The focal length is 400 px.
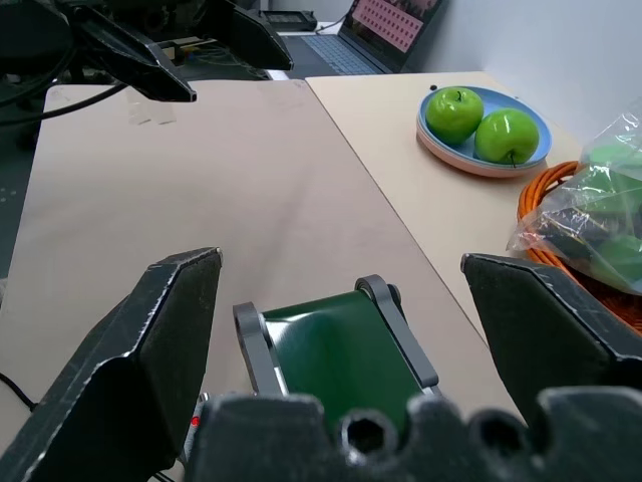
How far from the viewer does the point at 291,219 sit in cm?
42.1

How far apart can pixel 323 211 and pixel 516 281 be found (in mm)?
362

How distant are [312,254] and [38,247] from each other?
0.806ft

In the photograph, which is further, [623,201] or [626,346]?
[623,201]

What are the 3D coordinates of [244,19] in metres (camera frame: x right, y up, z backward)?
(-0.043, 0.133, -0.238)

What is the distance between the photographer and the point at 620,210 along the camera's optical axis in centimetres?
32.5

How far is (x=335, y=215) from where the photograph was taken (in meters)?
0.44

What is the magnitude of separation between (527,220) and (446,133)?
209mm

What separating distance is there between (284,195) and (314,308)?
20.3cm

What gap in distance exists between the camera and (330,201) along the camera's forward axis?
451mm

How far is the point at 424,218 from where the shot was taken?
45.0 cm

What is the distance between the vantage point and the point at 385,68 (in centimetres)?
98.3

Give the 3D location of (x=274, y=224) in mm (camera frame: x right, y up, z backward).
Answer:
(-43, 17, -412)

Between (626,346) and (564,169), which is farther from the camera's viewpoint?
(564,169)

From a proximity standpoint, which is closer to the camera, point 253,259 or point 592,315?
point 592,315

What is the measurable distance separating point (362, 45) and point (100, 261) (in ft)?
3.12

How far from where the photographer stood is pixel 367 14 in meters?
1.04

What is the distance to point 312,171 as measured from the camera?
487 mm

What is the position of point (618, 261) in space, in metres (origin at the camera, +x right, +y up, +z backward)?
(0.253, -0.018, -0.329)

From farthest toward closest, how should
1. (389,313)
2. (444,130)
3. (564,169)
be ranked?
(444,130) → (564,169) → (389,313)

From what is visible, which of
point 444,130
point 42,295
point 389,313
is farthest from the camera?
point 444,130

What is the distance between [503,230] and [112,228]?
0.41 m

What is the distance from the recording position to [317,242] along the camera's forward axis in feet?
1.32
